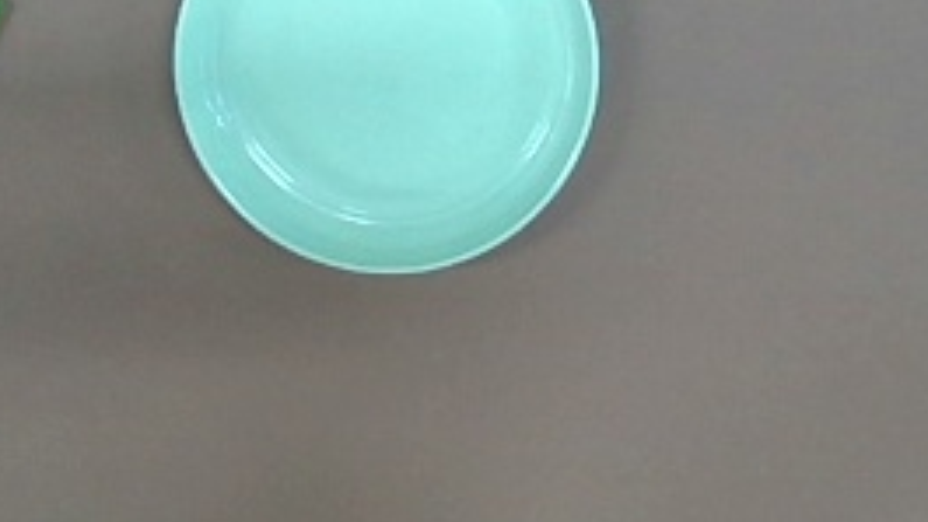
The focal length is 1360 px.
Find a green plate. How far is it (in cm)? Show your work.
Pixel: (383, 26)
Opposite edges: (176, 63), (597, 63)
Apparent span = 597 - 176 = 421 px
Physical span ≈ 19.7 cm
Distance = focal length · physical span / apparent span = 1360 · 19.7 / 421 = 63.6 cm
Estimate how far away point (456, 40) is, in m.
0.650
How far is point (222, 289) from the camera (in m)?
0.681
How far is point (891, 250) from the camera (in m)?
0.672
